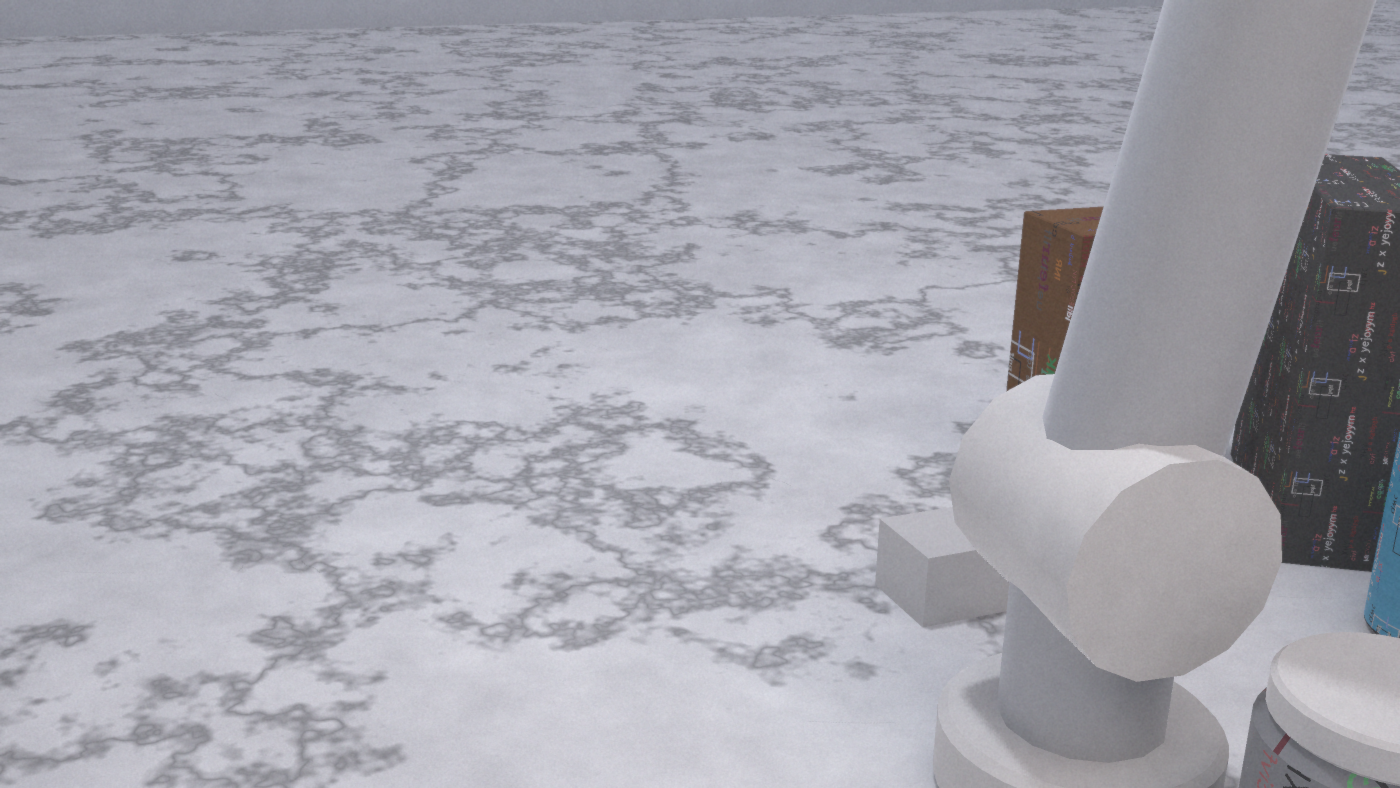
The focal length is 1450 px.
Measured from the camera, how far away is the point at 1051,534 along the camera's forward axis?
0.533 meters

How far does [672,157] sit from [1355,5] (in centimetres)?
147.4

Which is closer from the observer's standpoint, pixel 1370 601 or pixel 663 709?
pixel 663 709

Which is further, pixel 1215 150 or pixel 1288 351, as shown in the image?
pixel 1288 351

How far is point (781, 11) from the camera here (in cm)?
379.6

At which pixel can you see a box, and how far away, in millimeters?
(1331, 371), 782 millimeters

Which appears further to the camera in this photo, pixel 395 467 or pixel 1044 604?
pixel 395 467

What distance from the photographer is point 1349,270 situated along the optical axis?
76.3 centimetres

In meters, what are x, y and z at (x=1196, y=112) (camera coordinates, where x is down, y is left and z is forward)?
(-0.098, -0.172, 0.504)

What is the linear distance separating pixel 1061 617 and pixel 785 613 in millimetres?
243

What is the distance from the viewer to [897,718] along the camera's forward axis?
664mm

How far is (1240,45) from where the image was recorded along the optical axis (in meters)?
0.493

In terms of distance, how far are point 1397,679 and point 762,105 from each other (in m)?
1.962

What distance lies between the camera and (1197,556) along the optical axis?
532 mm

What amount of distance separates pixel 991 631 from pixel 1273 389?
25.5 centimetres

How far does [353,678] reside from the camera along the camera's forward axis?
2.254 feet

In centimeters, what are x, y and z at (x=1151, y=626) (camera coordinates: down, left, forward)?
(8.6, -16.7, 53.7)

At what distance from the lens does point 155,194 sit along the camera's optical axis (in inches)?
65.19
